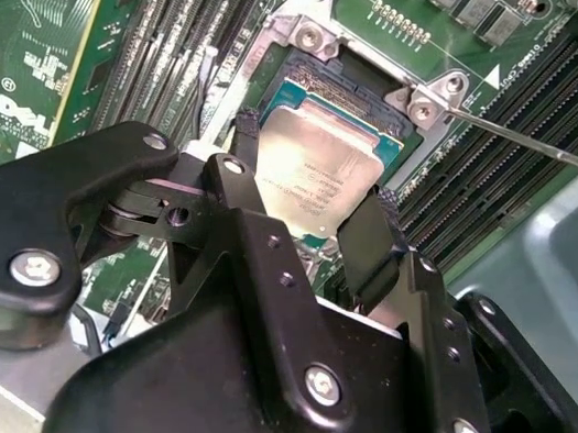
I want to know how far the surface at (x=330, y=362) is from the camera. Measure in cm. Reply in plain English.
The surface at (x=330, y=362) sits about 7 centimeters away.
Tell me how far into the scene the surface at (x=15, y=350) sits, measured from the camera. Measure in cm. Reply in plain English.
6 centimeters or so.
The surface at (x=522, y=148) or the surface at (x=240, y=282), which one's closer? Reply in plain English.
The surface at (x=240, y=282) is in front.
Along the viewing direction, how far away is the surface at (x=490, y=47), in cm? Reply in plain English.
The camera is 14 centimeters from the surface at (x=490, y=47).
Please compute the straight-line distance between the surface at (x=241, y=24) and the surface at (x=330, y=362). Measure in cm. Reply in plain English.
Close to 12 centimeters.
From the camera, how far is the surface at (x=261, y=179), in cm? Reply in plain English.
Around 15 centimeters.
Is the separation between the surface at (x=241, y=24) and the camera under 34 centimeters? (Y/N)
Y
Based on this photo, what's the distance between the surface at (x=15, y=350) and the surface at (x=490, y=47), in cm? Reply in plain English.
~15 centimeters
